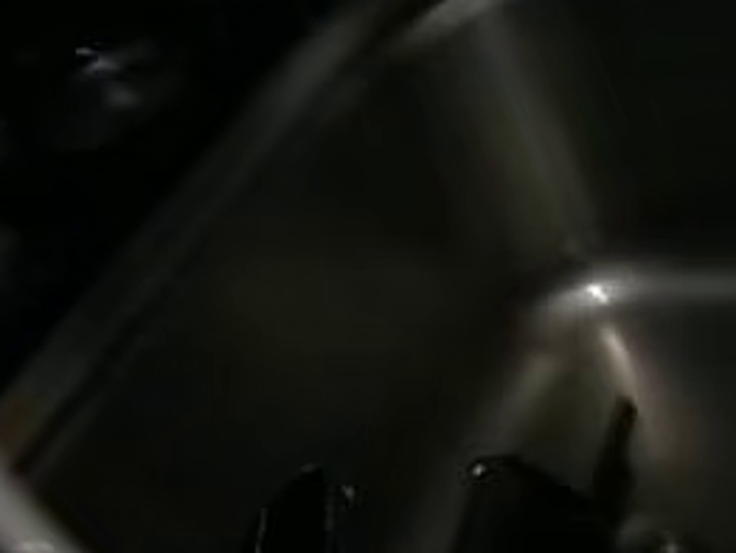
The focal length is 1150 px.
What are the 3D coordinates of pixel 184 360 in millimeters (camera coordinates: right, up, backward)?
(-70, -32, -431)

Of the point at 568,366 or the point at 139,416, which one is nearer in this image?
the point at 139,416

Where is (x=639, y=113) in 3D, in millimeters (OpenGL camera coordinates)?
(123, 74, -528)

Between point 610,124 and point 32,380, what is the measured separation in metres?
0.287

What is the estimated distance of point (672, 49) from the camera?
0.505m

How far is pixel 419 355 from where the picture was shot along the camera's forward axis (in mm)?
531

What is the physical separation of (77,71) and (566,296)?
25.8 centimetres

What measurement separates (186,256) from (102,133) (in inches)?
3.00

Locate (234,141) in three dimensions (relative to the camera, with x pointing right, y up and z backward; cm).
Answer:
(-5.5, 5.5, -47.0)

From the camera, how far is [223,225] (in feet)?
1.476

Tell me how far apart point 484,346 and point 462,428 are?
0.138 feet

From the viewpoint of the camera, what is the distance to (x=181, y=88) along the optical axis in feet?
1.614

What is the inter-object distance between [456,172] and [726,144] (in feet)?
0.398

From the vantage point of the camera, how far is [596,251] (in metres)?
0.571

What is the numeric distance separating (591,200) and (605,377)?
86 mm

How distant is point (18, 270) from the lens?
43.2cm

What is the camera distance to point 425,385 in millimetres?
535

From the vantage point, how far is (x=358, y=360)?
50.0 cm

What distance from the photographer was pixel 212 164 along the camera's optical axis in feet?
1.515
